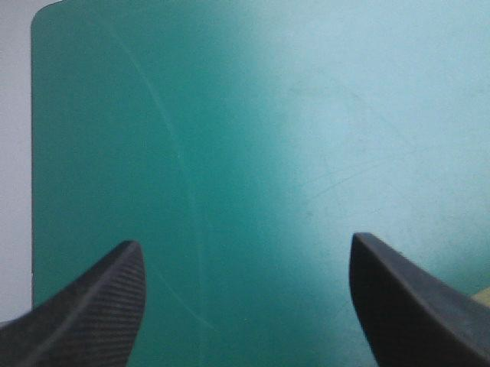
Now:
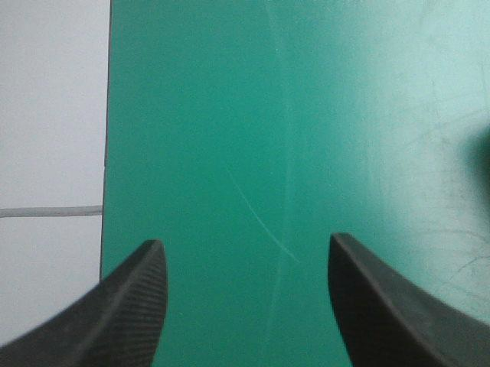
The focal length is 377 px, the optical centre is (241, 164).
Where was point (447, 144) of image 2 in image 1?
[306, 212]
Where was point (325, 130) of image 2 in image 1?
[220, 212]
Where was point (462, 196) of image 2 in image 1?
[322, 250]
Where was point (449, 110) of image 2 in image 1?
[304, 187]
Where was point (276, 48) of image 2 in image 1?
[174, 153]
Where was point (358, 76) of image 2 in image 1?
[238, 169]
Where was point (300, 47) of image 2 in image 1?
[193, 151]
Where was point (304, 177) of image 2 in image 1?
[208, 252]
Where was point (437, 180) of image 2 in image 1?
[304, 240]
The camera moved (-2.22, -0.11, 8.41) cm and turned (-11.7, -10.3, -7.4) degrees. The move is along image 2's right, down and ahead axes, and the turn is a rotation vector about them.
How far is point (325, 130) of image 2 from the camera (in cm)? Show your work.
Match in image 1: (220, 212)
Lens distortion: small
With the camera's turn undone = (220, 212) rotated by (11.7, 10.3, 7.4) degrees = (287, 136)
Disparity in x = 287 − 325 = -38 px
Pixels from centre = 287 − 241 = 46 px
Depth = (focal length × move right − pixels from centre × move ahead) / disparity = (377 × (-2.22) − 46 × 8.41) / (-38) = (-836.94 − 386.86) / (-38) = -1223.8 / (-38) = 32.2 cm
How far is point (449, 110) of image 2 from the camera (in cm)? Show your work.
Match in image 1: (304, 187)
Lens distortion: small
With the camera's turn undone = (304, 187) rotated by (11.7, 10.3, 7.4) degrees = (379, 122)
Disparity in x = 379 − 449 = -70 px
Pixels from centre = 379 − 241 = 138 px
Depth = (focal length × move right − pixels from centre × move ahead) / disparity = (377 × (-2.22) − 138 × 8.41) / (-70) = (-836.94 − 1160.58) / (-70) = -1997.52 / (-70) = 28.5 cm
